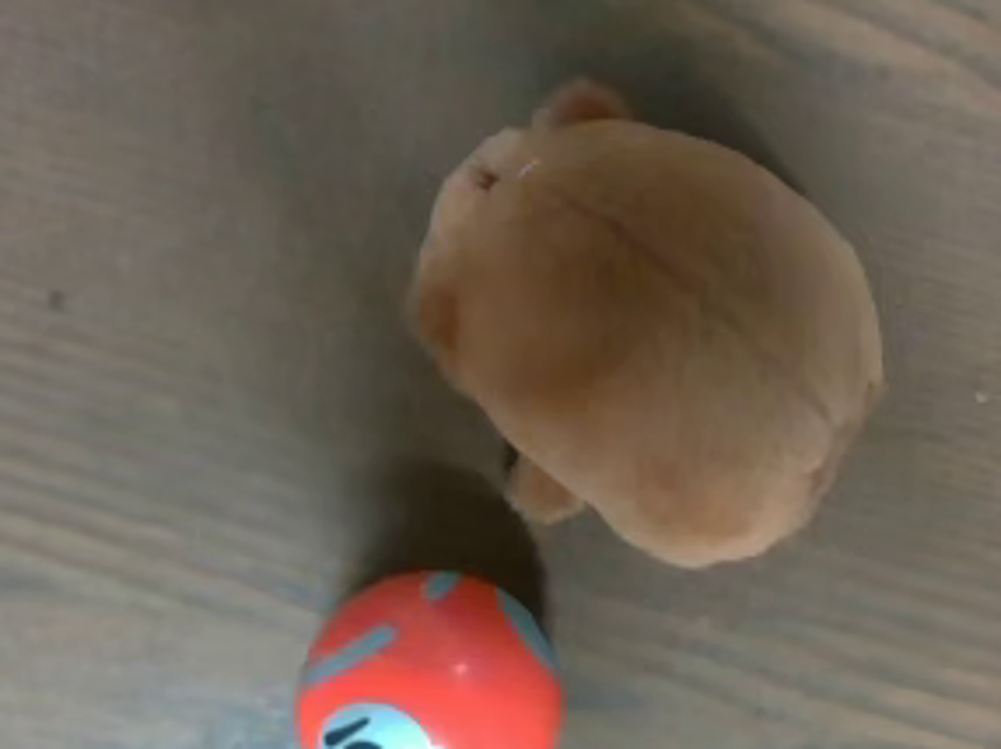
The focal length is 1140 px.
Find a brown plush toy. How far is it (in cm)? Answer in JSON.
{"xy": [638, 299], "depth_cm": 22.5}
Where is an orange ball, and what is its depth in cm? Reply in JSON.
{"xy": [428, 673], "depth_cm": 23.1}
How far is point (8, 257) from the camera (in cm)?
27.9
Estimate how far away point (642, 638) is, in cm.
29.8
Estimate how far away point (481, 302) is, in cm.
23.6
